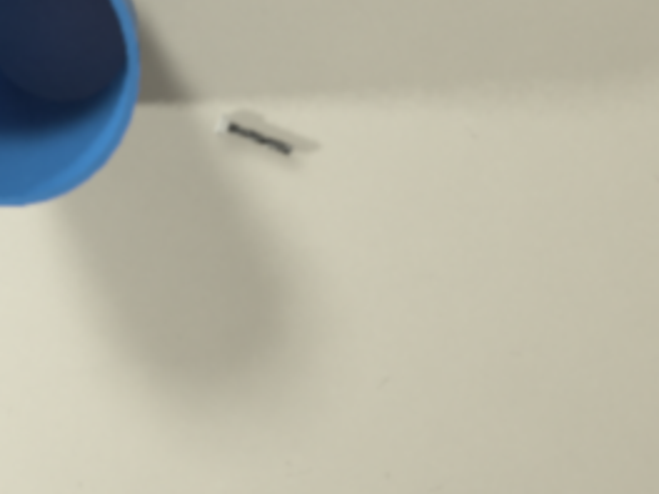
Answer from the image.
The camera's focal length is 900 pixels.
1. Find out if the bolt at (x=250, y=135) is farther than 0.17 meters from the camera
Yes
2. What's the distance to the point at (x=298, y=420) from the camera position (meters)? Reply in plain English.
It's about 0.411 meters away.
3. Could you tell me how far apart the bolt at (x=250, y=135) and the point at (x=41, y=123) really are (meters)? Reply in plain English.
Roughly 0.081 meters in a straight line.
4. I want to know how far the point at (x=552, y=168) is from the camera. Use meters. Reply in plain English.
It's 0.379 meters away.
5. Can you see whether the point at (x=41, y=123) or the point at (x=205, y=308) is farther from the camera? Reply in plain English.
The point at (x=205, y=308) is further.
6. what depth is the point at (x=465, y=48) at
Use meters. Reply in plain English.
The camera is 0.361 meters from the point at (x=465, y=48).
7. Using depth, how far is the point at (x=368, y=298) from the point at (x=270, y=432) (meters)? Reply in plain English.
It comes to 0.080 meters.
